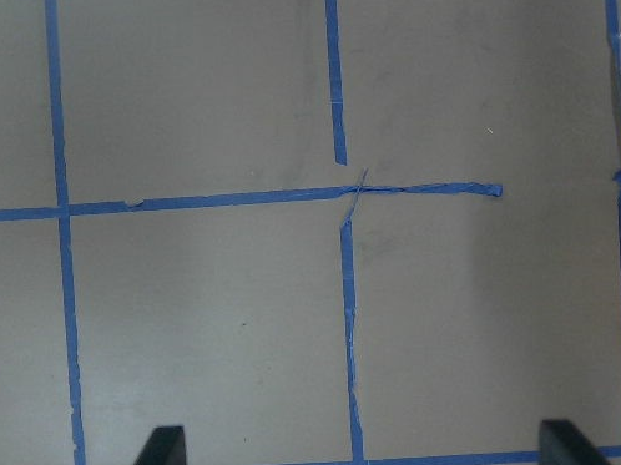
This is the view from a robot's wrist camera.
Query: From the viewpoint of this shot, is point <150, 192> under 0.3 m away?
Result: No.
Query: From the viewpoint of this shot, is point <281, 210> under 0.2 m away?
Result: No.
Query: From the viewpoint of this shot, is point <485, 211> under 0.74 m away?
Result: Yes.
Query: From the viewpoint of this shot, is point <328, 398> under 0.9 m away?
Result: Yes.
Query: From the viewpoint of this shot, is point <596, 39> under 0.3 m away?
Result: No.
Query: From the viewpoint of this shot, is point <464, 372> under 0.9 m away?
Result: Yes.
